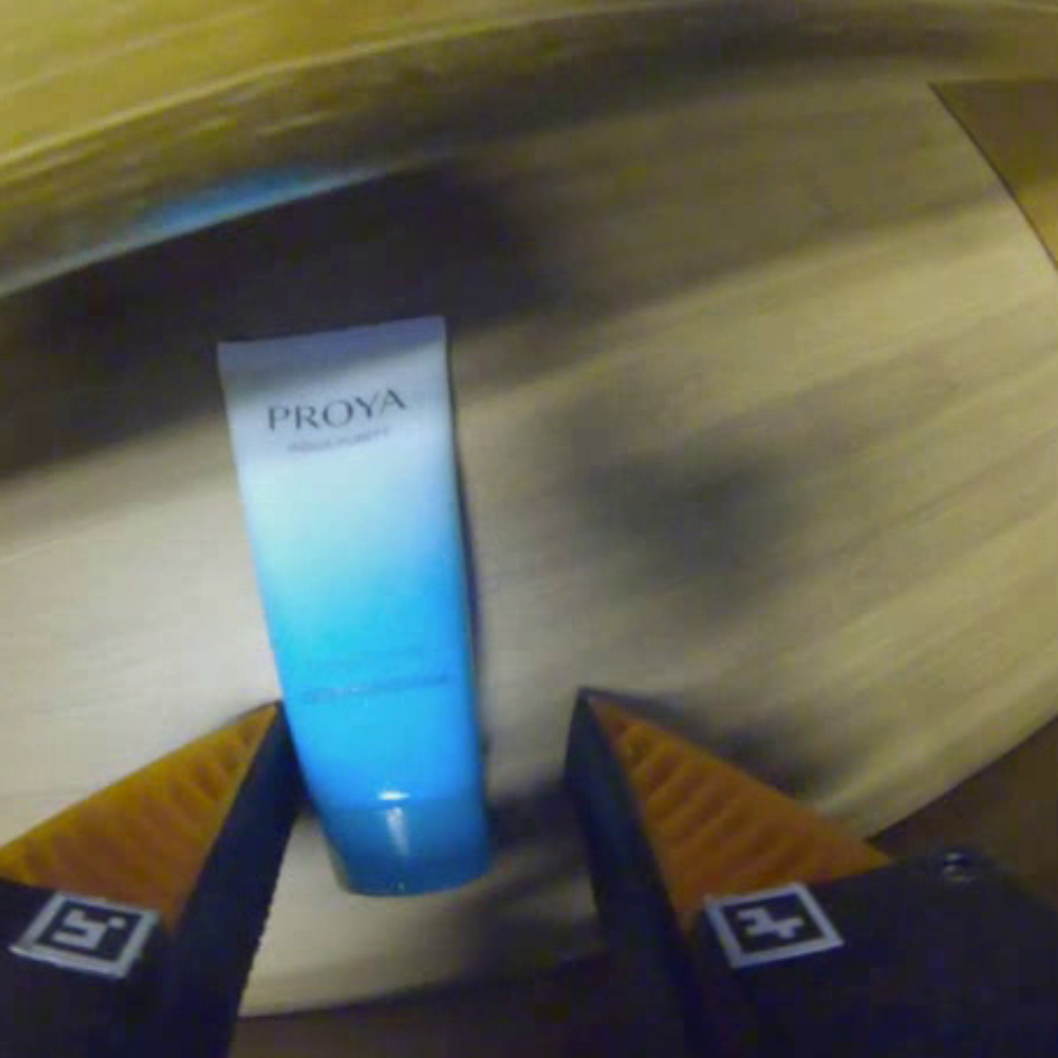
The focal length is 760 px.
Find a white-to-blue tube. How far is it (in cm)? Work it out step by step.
Pixel: (361, 596)
Opposite edges: (265, 627), (477, 599)
Size in pixels = sqrt((477 - 265)**2 + (627 - 599)**2) = 214 px
True size ~ 4.2 cm
Distance from the camera = focal length * true size / size in pixels = 760 * 4.2 / 214 = 14.9 cm
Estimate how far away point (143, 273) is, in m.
0.167
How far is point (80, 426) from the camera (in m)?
0.160
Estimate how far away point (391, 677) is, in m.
0.137
